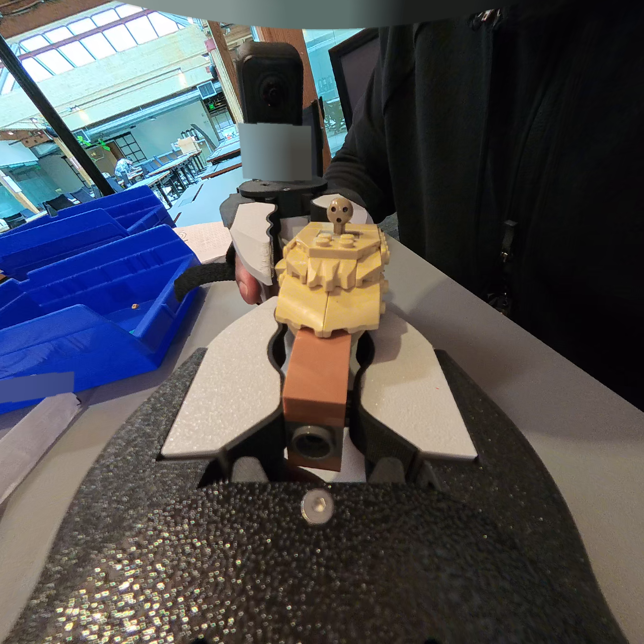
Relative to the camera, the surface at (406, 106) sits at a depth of 258 mm.
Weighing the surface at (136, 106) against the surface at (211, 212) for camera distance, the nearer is the surface at (211, 212).
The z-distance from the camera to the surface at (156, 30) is 4523 mm.
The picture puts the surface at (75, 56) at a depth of 4382 mm.
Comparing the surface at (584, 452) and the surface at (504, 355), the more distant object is the surface at (504, 355).
